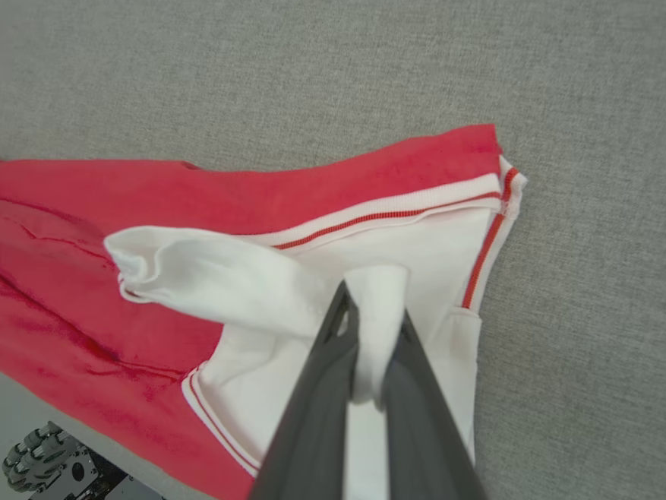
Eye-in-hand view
The scene depth at the point at x=581, y=22 is 164 mm.
From the lens, the point at x=522, y=367 is about 154 mm away.
The point at x=457, y=309 lies at roughly 157 mm from the camera.
Between the point at x=485, y=346 and the point at x=333, y=14, the distance is 192 mm.
A string stretched from the point at x=522, y=367 to the point at x=457, y=309 would measure 37 mm.
The scene depth at the point at x=333, y=14 is 209 mm.
